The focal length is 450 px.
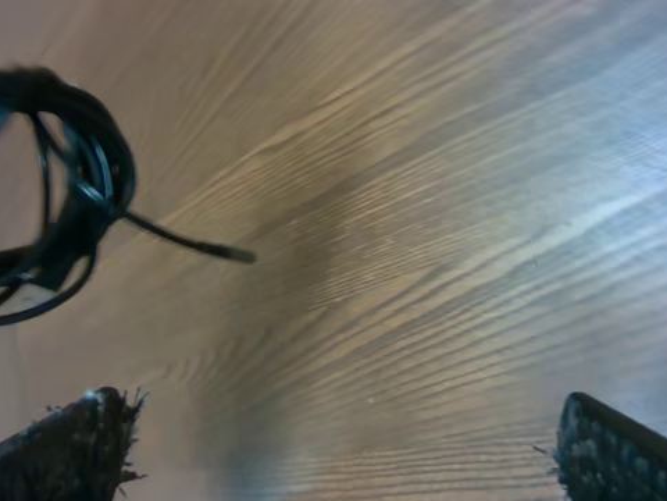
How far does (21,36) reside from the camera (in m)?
0.720

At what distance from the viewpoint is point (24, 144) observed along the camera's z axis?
0.789 meters

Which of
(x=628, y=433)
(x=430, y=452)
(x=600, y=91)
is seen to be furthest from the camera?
(x=430, y=452)

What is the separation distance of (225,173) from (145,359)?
0.859ft

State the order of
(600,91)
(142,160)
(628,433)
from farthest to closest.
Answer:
(142,160) > (600,91) > (628,433)

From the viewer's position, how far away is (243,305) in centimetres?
44.4

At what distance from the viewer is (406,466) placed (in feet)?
1.102

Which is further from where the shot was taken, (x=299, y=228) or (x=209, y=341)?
(x=209, y=341)

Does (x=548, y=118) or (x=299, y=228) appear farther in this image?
(x=299, y=228)

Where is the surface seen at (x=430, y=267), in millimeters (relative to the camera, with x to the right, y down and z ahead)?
(69, 12, 321)

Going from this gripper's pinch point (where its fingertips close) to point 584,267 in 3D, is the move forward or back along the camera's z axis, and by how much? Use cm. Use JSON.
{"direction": "forward", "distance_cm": 16.5}

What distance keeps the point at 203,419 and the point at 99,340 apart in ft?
0.780

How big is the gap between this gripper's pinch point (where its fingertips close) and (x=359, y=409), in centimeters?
28.3

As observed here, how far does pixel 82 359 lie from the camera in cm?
66.2

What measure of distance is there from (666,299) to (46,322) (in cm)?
82.4

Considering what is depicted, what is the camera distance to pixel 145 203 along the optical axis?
0.551 m

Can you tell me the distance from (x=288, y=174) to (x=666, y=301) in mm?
293

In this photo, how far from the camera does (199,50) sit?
0.483 m

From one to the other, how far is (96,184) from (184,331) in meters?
0.332

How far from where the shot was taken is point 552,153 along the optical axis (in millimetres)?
269

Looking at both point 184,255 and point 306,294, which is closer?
point 306,294

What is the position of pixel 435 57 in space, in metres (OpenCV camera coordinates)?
(0.073, -0.137, 0.316)

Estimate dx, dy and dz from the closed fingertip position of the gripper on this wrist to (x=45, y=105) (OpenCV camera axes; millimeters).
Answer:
(-118, -93, 88)

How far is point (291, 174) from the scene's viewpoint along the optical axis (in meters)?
0.402

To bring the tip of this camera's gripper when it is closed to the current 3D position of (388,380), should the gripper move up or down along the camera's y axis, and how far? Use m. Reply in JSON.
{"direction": "down", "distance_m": 0.065}

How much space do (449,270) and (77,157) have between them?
0.753ft

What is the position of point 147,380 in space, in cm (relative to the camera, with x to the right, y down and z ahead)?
(-22.5, 15.8, 55.4)
